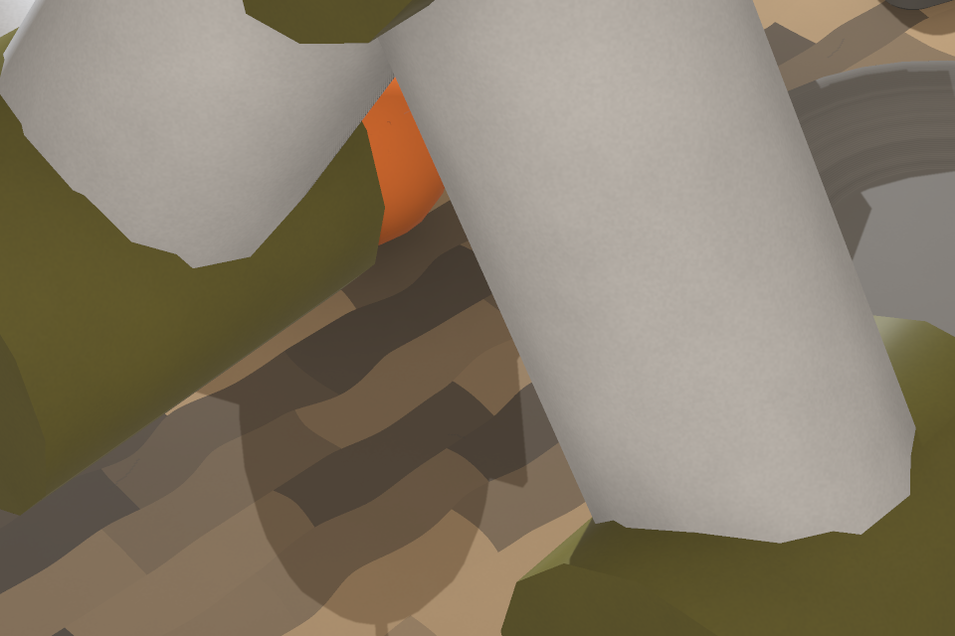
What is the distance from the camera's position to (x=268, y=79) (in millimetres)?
361

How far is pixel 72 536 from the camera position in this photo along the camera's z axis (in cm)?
54.4

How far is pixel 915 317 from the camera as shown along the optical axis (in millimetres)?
593

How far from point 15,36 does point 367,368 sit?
0.209 m

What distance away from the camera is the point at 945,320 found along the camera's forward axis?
591mm

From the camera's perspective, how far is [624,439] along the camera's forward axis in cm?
36.6

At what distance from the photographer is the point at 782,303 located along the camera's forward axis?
356mm

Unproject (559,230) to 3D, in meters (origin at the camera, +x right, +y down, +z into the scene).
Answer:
(0.014, -0.014, 0.349)

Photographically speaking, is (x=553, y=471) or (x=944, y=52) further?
(x=944, y=52)

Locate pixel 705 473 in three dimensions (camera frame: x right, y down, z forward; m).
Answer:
(0.039, 0.027, 0.363)

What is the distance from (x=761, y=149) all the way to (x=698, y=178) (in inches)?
0.54

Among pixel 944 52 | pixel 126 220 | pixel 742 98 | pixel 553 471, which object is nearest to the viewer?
pixel 742 98

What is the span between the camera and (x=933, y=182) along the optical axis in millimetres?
637

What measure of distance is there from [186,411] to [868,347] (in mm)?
252

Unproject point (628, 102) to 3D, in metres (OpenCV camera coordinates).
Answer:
(0.024, -0.034, 0.340)

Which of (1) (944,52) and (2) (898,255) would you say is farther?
(1) (944,52)

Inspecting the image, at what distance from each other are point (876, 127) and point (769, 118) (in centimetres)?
30.1

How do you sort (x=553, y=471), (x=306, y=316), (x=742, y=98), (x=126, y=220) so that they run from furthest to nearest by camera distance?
(x=306, y=316) → (x=553, y=471) → (x=126, y=220) → (x=742, y=98)

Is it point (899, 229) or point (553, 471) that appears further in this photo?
point (899, 229)

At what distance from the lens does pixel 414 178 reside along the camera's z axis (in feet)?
1.951

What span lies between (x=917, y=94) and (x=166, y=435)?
253 mm

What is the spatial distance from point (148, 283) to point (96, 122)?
0.032 m

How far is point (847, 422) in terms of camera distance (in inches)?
14.43
